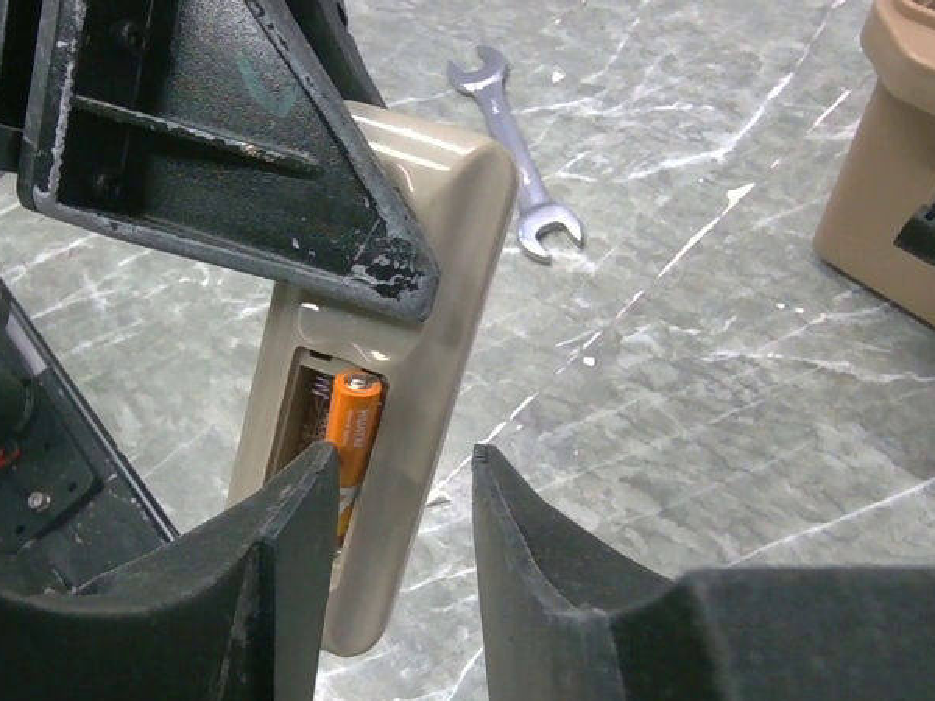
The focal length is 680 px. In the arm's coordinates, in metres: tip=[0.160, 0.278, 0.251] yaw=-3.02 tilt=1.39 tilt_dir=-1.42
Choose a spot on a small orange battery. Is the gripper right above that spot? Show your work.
Small orange battery: at (359, 388)
Going straight down, the gripper lands at: (408, 465)
Offset right in the image: about -0.008 m
Offset up in the image: about 0.012 m
Image right, in the arm's axes = (cos(yaw), sin(yaw)) = (cos(-3.02), sin(-3.02)) = (-0.993, -0.121)
Image up, in the arm's axes = (-sin(yaw), cos(yaw)) = (0.121, -0.993)
Move = offset right * image right + offset up * image up = -0.008 * (-0.993, -0.121) + 0.012 * (0.121, -0.993) = (0.009, -0.011) m
New position = tip + move = (0.160, 0.278) + (0.009, -0.011) = (0.169, 0.267) m
Length of the move = sqrt(0.009^2 + (-0.011)^2) = 0.014 m
Lined up (within 0.02 m)? 0.014 < 0.02, so yes
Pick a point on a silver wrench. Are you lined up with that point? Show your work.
Silver wrench: at (546, 217)
Going straight down, the gripper lands at: (408, 465)
Offset right in the image: about 0.043 m
Offset up in the image: about 0.267 m
Image right, in the arm's axes = (cos(yaw), sin(yaw)) = (cos(-3.02), sin(-3.02)) = (-0.993, -0.121)
Image up, in the arm's axes = (-sin(yaw), cos(yaw)) = (0.121, -0.993)
Move = offset right * image right + offset up * image up = 0.043 * (-0.993, -0.121) + 0.267 * (0.121, -0.993) = (-0.010, -0.270) m
New position = tip + move = (0.160, 0.278) + (-0.010, -0.270) = (0.150, 0.008) m
Length of the move = sqrt((-0.010)^2 + (-0.270)^2) = 0.270 m
Lined up (within 0.02 m)? 0.270 >= 0.02, so no
